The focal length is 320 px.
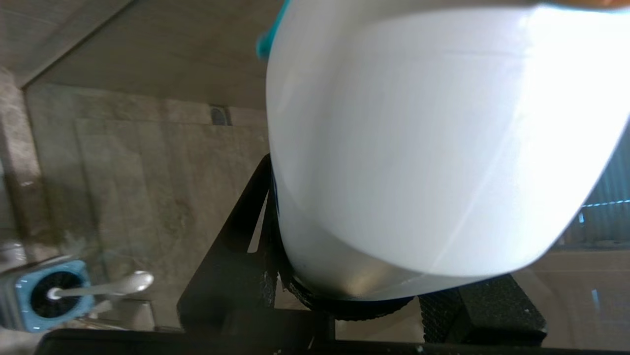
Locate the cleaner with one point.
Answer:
(433,143)

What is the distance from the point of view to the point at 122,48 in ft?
1.838

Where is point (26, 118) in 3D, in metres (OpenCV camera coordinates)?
(-0.659, -0.139, 0.699)

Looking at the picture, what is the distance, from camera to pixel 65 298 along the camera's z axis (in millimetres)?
583

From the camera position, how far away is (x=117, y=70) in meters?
0.589

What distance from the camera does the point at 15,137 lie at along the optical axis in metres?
0.684

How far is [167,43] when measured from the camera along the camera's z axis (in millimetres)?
553

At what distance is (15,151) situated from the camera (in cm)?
68.0

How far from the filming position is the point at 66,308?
0.574m

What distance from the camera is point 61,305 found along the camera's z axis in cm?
57.7
